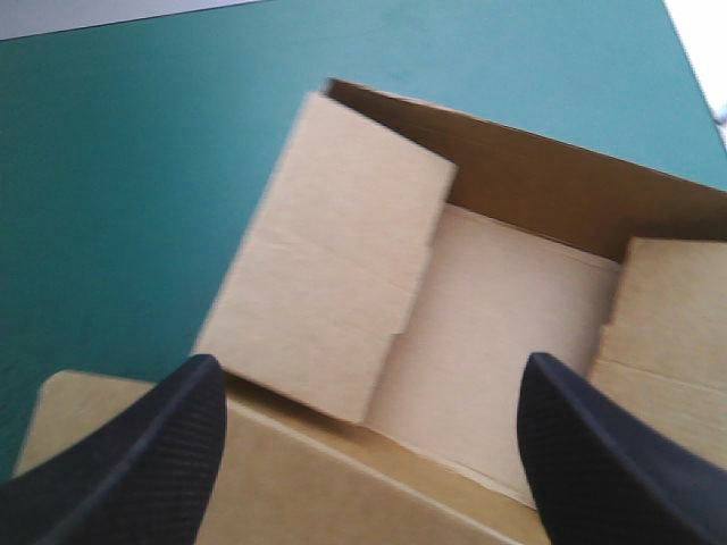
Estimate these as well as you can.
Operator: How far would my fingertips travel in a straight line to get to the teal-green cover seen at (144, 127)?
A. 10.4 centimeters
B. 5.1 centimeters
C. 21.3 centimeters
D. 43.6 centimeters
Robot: D. 43.6 centimeters
